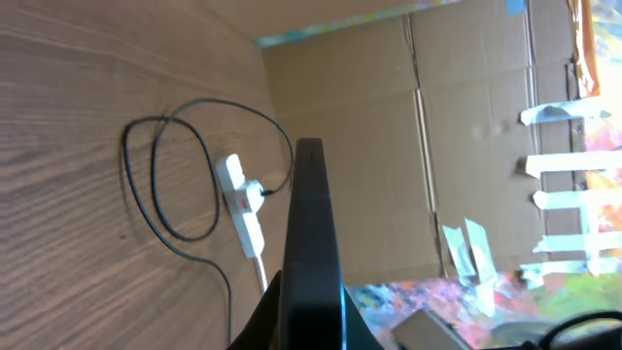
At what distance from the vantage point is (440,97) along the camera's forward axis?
2.969 ft

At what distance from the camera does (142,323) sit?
0.346 meters

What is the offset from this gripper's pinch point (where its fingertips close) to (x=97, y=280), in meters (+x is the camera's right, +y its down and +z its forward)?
(-0.204, 0.066, 0.204)

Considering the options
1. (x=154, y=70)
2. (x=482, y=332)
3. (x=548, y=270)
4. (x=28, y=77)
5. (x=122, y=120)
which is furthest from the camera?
(x=482, y=332)

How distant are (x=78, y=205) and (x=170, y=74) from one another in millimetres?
251

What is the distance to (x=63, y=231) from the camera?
0.898ft

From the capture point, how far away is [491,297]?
101.5 centimetres

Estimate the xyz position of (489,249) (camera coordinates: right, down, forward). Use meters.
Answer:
(0.553, 0.229, 0.978)

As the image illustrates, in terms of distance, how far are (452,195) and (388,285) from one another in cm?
36.7

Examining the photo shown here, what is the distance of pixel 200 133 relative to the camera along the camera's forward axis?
0.529m

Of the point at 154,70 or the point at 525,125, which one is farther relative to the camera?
the point at 525,125

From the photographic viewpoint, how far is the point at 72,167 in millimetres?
291

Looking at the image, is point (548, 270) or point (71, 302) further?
point (548, 270)

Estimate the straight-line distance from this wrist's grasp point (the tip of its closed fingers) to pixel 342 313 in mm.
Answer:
32

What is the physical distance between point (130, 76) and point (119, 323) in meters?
0.280

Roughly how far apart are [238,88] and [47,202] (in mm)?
512

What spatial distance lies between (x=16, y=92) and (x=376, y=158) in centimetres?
83.2

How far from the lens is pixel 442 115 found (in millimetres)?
913

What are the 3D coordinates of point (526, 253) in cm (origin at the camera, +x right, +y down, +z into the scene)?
(66.2, 23.8, 96.6)

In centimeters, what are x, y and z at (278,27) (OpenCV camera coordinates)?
(-9.0, -39.7, 84.2)

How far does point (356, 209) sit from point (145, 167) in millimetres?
718

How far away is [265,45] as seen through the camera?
94.7 cm

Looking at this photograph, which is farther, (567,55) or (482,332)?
(482,332)

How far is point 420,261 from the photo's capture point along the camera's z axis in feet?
3.332

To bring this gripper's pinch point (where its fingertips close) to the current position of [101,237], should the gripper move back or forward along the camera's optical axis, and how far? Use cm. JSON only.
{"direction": "forward", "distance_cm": 21.5}

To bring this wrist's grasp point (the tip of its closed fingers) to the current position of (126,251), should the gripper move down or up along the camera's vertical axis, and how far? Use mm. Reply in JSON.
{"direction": "down", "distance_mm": 48}

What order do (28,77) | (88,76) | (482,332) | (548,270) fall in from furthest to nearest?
(482,332)
(548,270)
(88,76)
(28,77)
